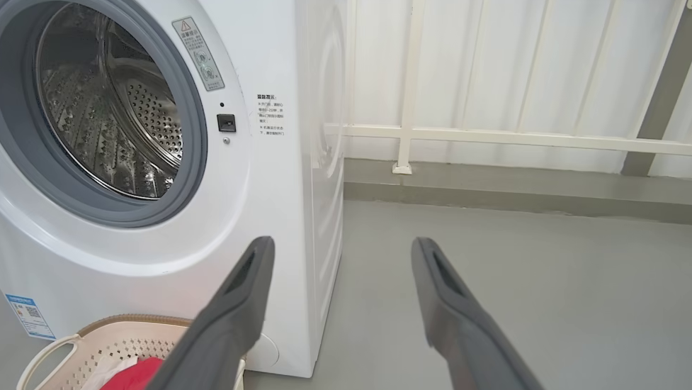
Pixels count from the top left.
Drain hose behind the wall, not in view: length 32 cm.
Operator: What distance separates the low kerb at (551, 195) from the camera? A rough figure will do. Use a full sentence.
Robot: The distance between the lens and the low kerb at (551, 195) is 1.3 m.
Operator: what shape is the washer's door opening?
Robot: It's round.
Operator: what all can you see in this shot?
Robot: A white front-load washer, a laundry basket with some fabric in it, a metal railing, a grey floor and two gripper fingers.
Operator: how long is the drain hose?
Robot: 32 cm
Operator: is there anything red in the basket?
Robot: Yes, there's a red item in it.
